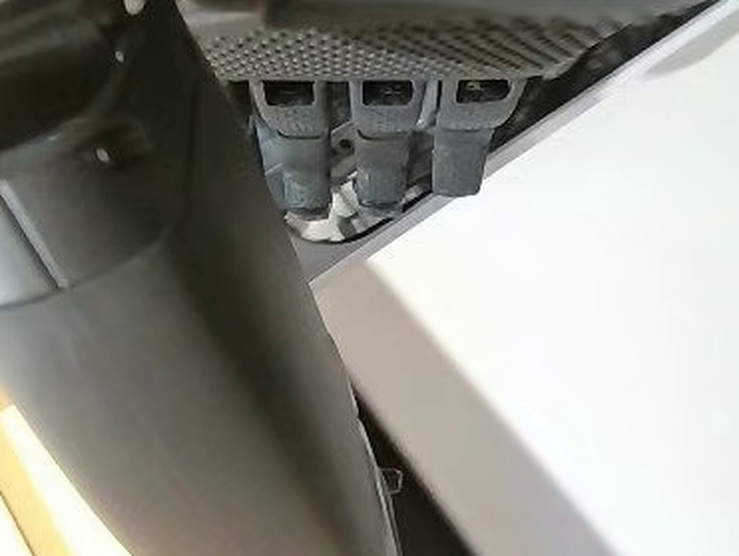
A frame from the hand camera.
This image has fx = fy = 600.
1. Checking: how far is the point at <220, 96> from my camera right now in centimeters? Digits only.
6.2
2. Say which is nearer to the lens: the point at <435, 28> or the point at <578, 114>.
point at <435, 28>
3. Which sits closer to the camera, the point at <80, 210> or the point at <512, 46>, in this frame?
point at <80, 210>
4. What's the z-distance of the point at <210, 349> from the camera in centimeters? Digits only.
6.1
